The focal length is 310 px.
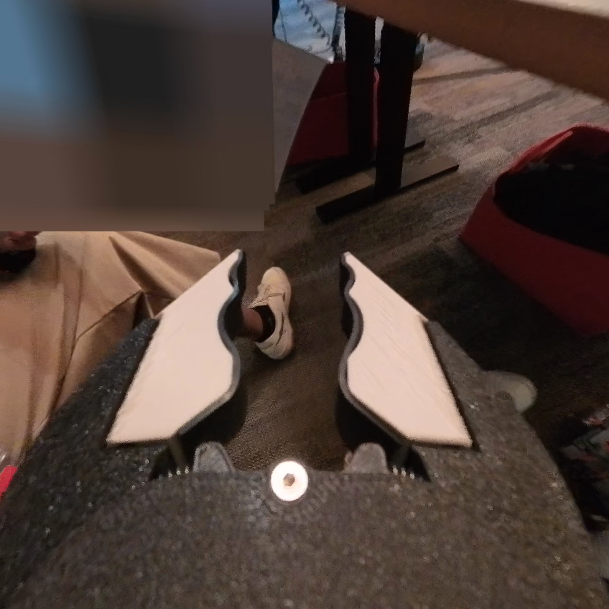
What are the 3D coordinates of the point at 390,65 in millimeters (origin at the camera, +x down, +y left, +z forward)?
(-645, -230, 790)

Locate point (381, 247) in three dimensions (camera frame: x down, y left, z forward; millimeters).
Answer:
(-197, -258, 1032)

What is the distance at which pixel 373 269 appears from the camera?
0.99 metres

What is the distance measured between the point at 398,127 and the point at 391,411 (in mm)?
1069

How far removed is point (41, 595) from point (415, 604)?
0.159ft

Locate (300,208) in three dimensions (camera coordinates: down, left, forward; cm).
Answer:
(-38.9, 1.5, 119.6)

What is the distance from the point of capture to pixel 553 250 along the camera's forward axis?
2.265ft

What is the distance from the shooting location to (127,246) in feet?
1.36

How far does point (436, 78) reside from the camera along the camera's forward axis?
1.57m

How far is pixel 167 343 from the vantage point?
84 mm

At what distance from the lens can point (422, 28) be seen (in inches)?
8.97

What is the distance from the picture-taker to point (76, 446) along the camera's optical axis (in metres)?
0.06

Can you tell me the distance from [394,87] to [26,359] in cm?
100.3

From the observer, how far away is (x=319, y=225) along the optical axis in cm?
113.2

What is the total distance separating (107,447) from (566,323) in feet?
3.35

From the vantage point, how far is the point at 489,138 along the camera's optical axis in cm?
124.2

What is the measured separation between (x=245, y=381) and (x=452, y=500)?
84.6cm

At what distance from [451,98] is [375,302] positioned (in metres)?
1.81
